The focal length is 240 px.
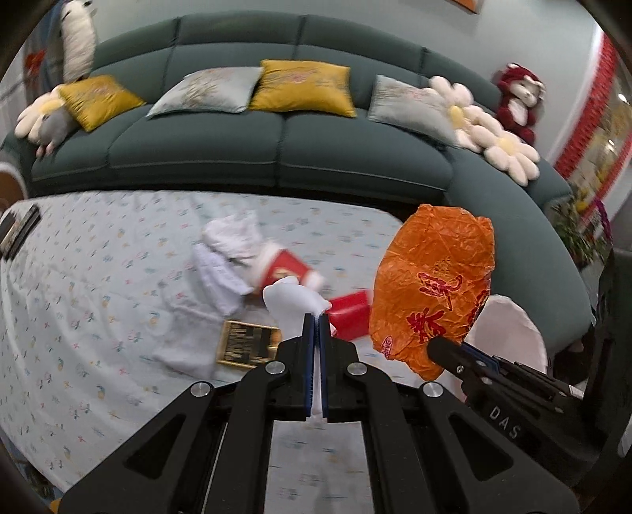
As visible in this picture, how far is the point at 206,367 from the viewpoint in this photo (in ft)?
0.781

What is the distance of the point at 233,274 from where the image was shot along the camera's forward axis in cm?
30.9

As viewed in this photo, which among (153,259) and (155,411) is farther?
(153,259)

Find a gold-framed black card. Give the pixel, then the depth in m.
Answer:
(247, 344), 0.261 m

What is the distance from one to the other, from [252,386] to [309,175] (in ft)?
2.658

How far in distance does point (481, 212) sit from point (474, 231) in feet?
2.412

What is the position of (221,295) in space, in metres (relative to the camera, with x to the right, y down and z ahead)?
(-0.116, 0.046, 0.277)

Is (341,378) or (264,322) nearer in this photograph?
(341,378)

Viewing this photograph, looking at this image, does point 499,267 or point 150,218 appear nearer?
point 150,218

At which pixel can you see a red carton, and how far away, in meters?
(284, 269), 0.300 meters

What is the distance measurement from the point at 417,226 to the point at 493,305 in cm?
32.6

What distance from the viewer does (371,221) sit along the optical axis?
45.3 centimetres

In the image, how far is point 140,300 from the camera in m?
0.269

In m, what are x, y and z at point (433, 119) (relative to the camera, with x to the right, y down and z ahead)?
(0.510, -0.602, 0.857)

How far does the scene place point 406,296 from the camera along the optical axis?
17.6 centimetres

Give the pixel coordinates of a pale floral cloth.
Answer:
(99, 277)

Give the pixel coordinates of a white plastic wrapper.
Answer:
[292, 307]

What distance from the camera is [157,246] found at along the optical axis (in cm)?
32.9

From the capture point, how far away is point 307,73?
2.737 feet

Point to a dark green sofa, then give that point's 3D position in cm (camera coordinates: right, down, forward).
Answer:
(277, 150), at (-13.3, -35.6, 75.4)

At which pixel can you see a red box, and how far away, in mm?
(350, 316), 273 mm

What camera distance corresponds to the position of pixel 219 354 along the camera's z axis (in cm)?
25.0

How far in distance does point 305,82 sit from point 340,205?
0.715 m
